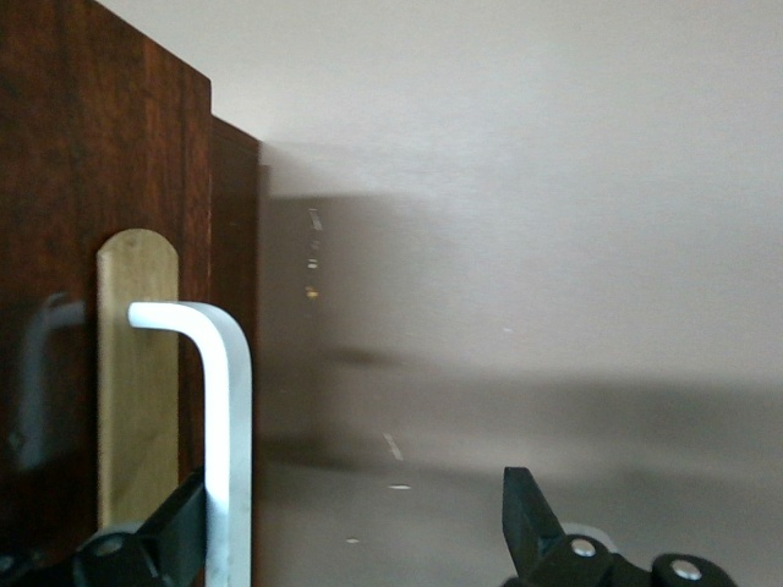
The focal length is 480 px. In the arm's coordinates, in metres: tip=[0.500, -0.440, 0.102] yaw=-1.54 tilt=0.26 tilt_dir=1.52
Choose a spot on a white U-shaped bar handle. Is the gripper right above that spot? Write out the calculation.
White U-shaped bar handle: pixel (215, 333)
Going straight down, the gripper lands at: (427, 393)
Error right in the picture ≈ -0.031 m
Error up in the picture ≈ 0.055 m
Picture right, in the arm's axes = (cos(yaw), sin(yaw)) = (cos(-1.54), sin(-1.54)) = (0.031, -1.000)
Picture up, in the arm's axes = (-sin(yaw), cos(yaw)) = (1.000, 0.031)
Move = error right * picture right + error up * picture up = -0.031 * (0.031, -1.000) + 0.055 * (1.000, 0.031) = (0.054, 0.033) m
New position = tip + move = (0.500, -0.440) + (0.054, 0.033) = (0.554, -0.407) m
Length of the move = sqrt(0.054^2 + 0.033^2) = 0.063 m
Lined up (within 0.02 m)? 0.063 >= 0.02, so no
